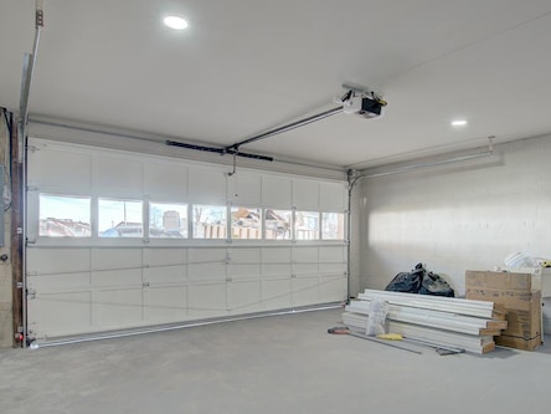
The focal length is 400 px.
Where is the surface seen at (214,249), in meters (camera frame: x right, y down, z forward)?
(-0.97, 0.70, 6.61)

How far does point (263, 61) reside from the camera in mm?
3661

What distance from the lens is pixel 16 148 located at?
538cm

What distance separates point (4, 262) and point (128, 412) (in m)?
3.15

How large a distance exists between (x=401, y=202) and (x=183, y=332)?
4653mm

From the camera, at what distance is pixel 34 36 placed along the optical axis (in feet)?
11.3

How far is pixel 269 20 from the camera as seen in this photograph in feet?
9.84

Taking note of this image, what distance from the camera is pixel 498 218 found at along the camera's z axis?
19.8ft

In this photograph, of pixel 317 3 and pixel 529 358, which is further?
pixel 529 358

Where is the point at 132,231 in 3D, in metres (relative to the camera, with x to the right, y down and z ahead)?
(-2.02, 0.38, 5.98)

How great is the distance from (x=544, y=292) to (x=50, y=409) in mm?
5430

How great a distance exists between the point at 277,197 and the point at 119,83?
3.62m

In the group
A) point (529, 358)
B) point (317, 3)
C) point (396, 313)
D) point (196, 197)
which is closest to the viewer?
point (317, 3)

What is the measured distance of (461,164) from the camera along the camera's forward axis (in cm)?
664

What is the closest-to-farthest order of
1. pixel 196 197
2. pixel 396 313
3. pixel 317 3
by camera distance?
pixel 317 3 → pixel 396 313 → pixel 196 197

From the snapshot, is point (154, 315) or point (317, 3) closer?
point (317, 3)

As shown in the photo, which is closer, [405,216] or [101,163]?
[101,163]

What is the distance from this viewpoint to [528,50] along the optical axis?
318 centimetres

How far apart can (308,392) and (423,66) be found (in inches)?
119

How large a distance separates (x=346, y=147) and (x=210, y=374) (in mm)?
4250

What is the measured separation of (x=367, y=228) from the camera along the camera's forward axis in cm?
847

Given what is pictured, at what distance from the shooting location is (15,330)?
5179 millimetres

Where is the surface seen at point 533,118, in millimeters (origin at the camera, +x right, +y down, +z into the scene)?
(3234, -1103, 4842)
